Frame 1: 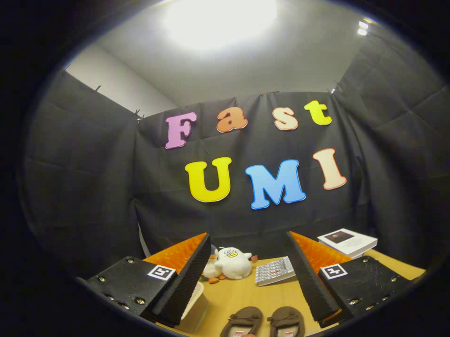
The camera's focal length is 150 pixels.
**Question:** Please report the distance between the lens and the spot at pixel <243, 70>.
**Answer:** Around 196.3 centimetres

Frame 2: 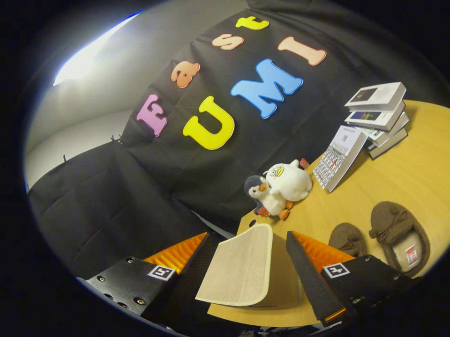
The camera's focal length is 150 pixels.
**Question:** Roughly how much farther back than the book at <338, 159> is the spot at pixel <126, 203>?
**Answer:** Around 44.2 centimetres

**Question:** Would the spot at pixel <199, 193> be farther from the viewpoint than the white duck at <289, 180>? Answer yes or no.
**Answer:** Yes

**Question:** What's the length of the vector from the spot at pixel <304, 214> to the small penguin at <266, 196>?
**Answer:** Around 17.7 centimetres

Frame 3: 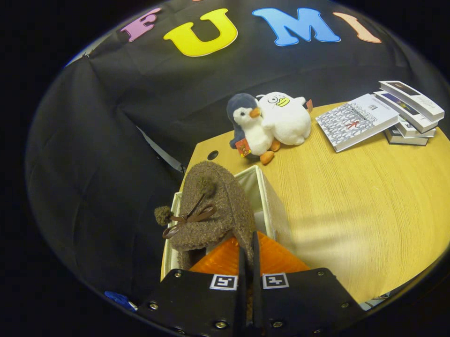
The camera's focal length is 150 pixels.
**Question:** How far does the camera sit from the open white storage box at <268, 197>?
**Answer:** Around 20.7 centimetres

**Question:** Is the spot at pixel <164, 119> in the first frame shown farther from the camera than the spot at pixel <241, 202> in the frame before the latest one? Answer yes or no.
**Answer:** Yes

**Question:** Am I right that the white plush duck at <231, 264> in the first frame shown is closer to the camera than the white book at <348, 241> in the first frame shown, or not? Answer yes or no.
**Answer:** No

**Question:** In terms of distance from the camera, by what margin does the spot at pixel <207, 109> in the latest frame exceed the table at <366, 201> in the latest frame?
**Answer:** Around 49.5 centimetres

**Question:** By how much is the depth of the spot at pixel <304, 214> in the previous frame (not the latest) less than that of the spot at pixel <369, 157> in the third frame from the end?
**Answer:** 14.7 centimetres

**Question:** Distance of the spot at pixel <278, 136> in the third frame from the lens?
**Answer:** Around 42.2 centimetres

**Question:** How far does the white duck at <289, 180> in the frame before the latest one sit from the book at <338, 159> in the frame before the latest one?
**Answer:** Around 20.9 centimetres

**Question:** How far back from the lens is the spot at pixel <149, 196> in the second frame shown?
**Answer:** Around 101.3 centimetres

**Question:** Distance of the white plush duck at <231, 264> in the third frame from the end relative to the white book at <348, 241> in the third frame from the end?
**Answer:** Around 50.0 centimetres

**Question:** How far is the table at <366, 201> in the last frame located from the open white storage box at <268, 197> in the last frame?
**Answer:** Around 25.2 centimetres

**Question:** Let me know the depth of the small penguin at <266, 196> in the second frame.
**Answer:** Around 58.7 centimetres

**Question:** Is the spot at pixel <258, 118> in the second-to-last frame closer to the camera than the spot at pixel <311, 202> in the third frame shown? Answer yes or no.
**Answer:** No

